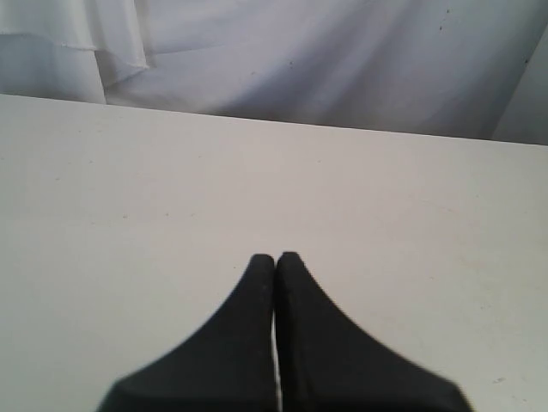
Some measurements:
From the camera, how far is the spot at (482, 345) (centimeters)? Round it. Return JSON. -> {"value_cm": 35}
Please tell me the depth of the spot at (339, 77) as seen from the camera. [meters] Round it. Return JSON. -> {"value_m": 0.86}
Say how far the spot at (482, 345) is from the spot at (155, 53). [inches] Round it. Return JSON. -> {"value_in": 29}
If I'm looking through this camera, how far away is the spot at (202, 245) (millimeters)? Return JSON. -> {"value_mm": 419}
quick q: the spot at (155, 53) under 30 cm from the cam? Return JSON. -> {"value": false}
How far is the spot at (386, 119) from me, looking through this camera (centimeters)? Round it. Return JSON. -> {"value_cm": 92}
